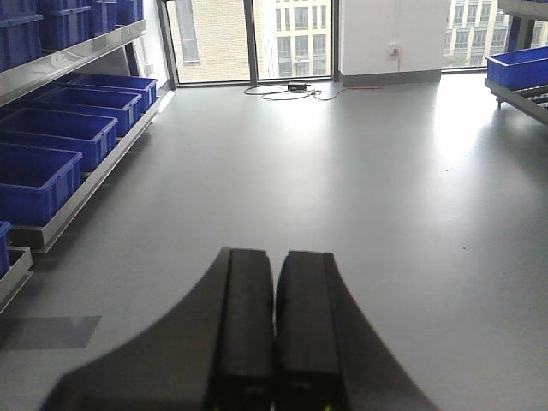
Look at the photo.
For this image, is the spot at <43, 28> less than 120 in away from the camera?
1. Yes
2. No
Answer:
1.
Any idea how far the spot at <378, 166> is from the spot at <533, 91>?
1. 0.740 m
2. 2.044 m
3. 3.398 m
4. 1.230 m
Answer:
4.
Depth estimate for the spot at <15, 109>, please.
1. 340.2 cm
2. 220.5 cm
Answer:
2.
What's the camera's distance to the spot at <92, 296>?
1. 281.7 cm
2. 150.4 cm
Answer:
2.
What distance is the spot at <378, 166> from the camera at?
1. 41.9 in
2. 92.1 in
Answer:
2.
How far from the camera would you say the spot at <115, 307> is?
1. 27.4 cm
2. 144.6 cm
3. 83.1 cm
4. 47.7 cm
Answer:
2.
